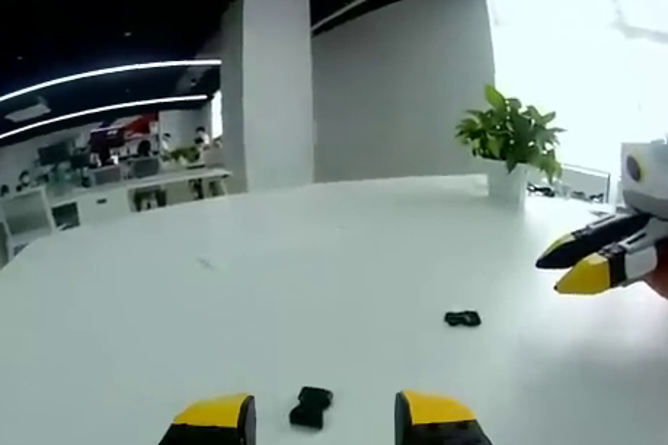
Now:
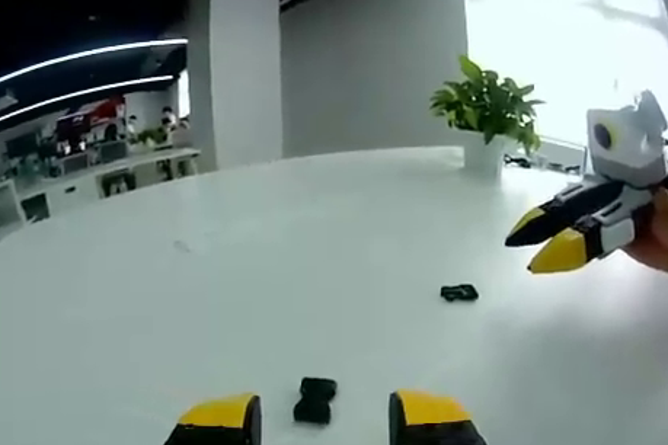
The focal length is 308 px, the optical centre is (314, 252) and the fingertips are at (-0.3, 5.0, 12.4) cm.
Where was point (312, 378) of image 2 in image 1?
[311, 387]
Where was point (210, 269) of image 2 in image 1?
[229, 285]
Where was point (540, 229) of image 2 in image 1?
[569, 253]
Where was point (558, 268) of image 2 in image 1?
[583, 290]
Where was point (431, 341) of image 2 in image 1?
[437, 361]
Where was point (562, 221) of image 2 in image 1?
[590, 247]
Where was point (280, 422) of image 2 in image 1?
[276, 425]
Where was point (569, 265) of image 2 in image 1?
[594, 288]
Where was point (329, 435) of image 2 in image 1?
[323, 439]
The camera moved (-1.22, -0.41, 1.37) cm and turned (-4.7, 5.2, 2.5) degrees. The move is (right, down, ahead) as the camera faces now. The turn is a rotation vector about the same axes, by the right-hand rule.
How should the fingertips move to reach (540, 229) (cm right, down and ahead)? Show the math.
Same point in image 1: (569, 253)
Lens distortion: too large to triangulate
Depth ~ 22.1 cm
Right of the camera ~ 20.3 cm
Down from the camera ~ -2.1 cm
Offset = (right, down, depth) - fingertips = (20.3, -2.1, 22.1) - (-0.3, 5.0, 12.4) = (20.6, -7.1, 9.7) cm
Would closing now pinch that exact spot? no
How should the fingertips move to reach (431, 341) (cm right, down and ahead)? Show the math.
Same point in image 1: (437, 361)
Lens distortion: too large to triangulate
Depth ~ 19.8 cm
Right of the camera ~ 8.2 cm
Down from the camera ~ 6.2 cm
Offset = (right, down, depth) - fingertips = (8.2, 6.2, 19.8) - (-0.3, 5.0, 12.4) = (8.5, 1.2, 7.4) cm
Would closing now pinch that exact spot? no
